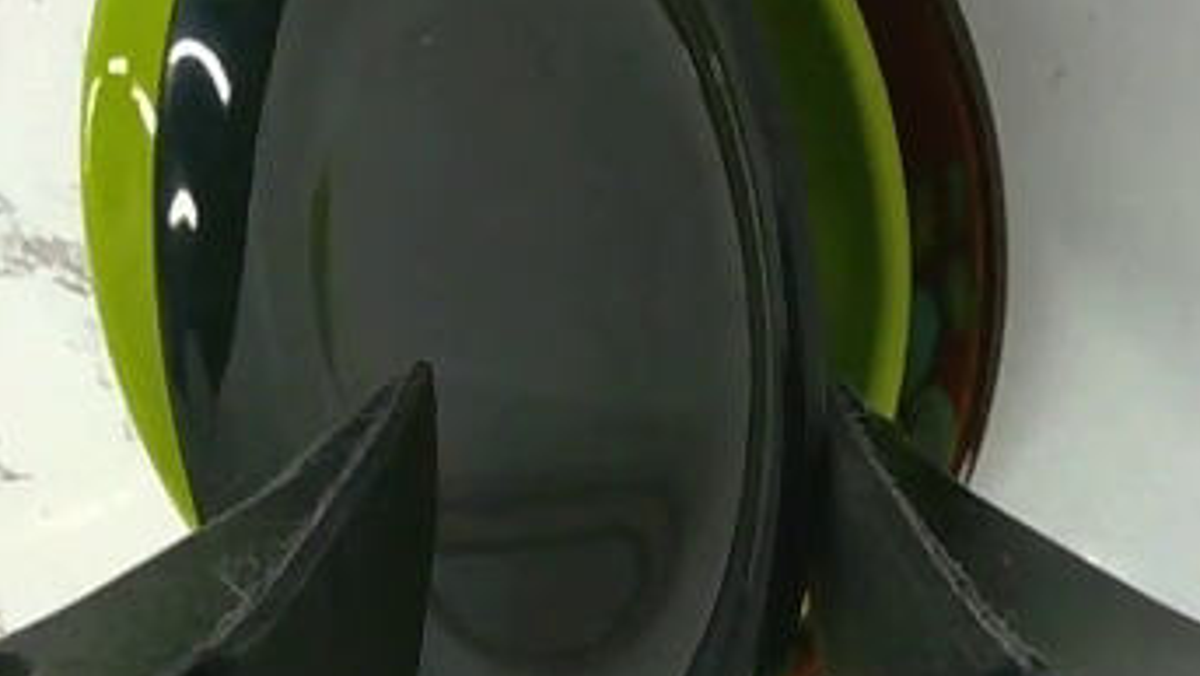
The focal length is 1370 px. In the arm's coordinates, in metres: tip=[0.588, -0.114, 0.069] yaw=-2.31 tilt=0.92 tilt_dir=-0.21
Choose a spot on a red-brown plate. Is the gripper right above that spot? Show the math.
Red-brown plate: at (939, 78)
Spot straight below the gripper: (659, 395)
Error right in the image ≈ 0.026 m
Error up in the image ≈ 0.036 m
Image right, in the arm's axes = (cos(yaw), sin(yaw)) = (cos(-2.31), sin(-2.31)) = (-0.674, -0.739)
Image up, in the arm's axes = (-sin(yaw), cos(yaw)) = (0.739, -0.674)
Move = error right × image right + error up × image up = 0.026 × (-0.674, -0.739) + 0.036 × (0.739, -0.674) = (0.009, -0.043) m
New position = tip + move = (0.588, -0.114) + (0.009, -0.043) = (0.597, -0.157) m
Distance to move = √(0.009² + (-0.043)²) = 0.044 m
Lined up (within 0.02 m)? 0.044 ≥ 0.02, so no
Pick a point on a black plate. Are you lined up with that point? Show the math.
Black plate: at (470, 152)
Spot straight below the gripper: (659, 395)
Error right in the image ≈ -0.031 m
Error up in the image ≈ 0.027 m
Image right, in the arm's axes = (cos(yaw), sin(yaw)) = (cos(-2.31), sin(-2.31)) = (-0.674, -0.739)
Image up, in the arm's axes = (-sin(yaw), cos(yaw)) = (0.739, -0.674)
Move = error right × image right + error up × image up = -0.031 × (-0.674, -0.739) + 0.027 × (0.739, -0.674) = (0.041, 0.005) m
New position = tip + move = (0.588, -0.114) + (0.041, 0.005) = (0.629, -0.109) m
Distance to move = √(0.041² + 0.005²) = 0.041 m
Lined up (within 0.02 m)? 0.041 ≥ 0.02, so no
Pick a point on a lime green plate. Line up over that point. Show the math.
Lime green plate: at (834, 152)
Spot straight below the gripper: (659, 395)
Error right in the image ≈ 0.018 m
Error up in the image ≈ 0.027 m
Image right, in the arm's axes = (cos(yaw), sin(yaw)) = (cos(-2.31), sin(-2.31)) = (-0.674, -0.739)
Image up, in the arm's axes = (-sin(yaw), cos(yaw)) = (0.739, -0.674)
Move = error right × image right + error up × image up = 0.018 × (-0.674, -0.739) + 0.027 × (0.739, -0.674) = (0.008, -0.032) m
New position = tip + move = (0.588, -0.114) + (0.008, -0.032) = (0.596, -0.146) m
Distance to move = √(0.008² + (-0.032)²) = 0.033 m
Lined up before moving (within 0.02 m)? 0.033 ≥ 0.02, so no
